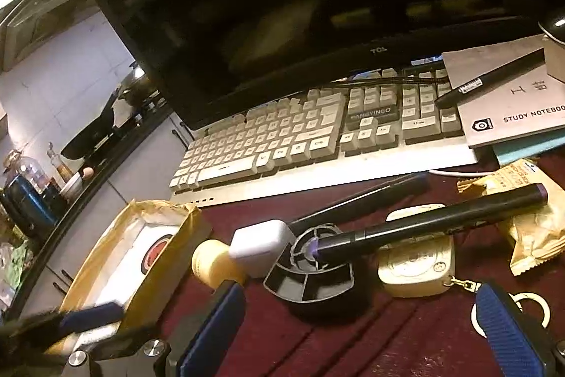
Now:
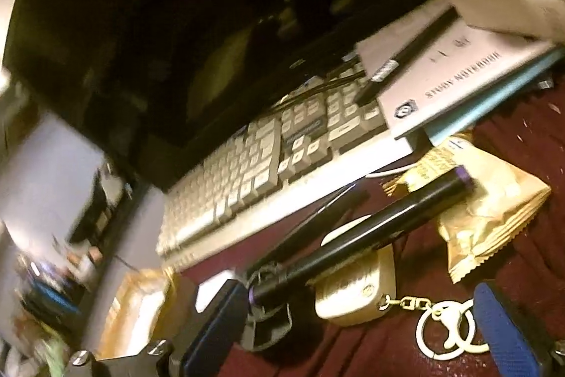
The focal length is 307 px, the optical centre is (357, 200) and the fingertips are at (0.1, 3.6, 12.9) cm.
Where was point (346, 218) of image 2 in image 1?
[408, 202]
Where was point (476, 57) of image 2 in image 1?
[550, 102]
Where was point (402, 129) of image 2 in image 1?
[477, 141]
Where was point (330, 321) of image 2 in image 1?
[388, 289]
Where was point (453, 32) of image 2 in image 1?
[535, 74]
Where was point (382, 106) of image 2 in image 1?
[461, 115]
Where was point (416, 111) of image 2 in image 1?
[492, 130]
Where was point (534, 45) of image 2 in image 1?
out of view
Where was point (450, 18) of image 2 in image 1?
[535, 62]
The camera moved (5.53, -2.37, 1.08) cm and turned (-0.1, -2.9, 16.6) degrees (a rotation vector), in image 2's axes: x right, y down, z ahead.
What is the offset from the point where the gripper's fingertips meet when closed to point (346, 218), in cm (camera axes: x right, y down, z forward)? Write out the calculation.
Match in image 1: (408, 202)
Lens distortion: small
With the camera's turn undone = (408, 202) rotated by (0.1, 2.9, -16.6) degrees = (422, 184)
Shift in x = 422 - 346 = 76 px
Pixels from centre = 422 - 357 = 65 px
Depth = (focal length * move right - pixels from centre * move ahead) / shift = (307 * 5.53 - 65 * 1.08) / 76 = (1697.71 - 70.2) / 76 = 1627.51 / 76 = 21.4 cm
Right of the camera = (x - centre x) * depth / focal length = (346 - 357) * 21.4 / 307 = -0.8 cm
Down from the camera = (y - centre y) * depth / focal length = (218 - 200) * 21.4 / 307 = 1.3 cm
Offset = (right, down, depth) - fingertips = (-0.8, 1.3, 21.4) - (0.1, 3.6, 12.9) = (-0.9, -2.3, 8.5) cm
Between the fingers? no
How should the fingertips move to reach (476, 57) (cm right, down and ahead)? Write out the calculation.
Match in image 1: (550, 102)
Lens distortion: too large to triangulate
Depth ≈ 18.5 cm
Right of the camera ≈ 8.3 cm
Down from the camera ≈ -10.0 cm
Offset = (right, down, depth) - fingertips = (8.3, -10.0, 18.5) - (0.1, 3.6, 12.9) = (8.2, -13.6, 5.6) cm
Between the fingers? no
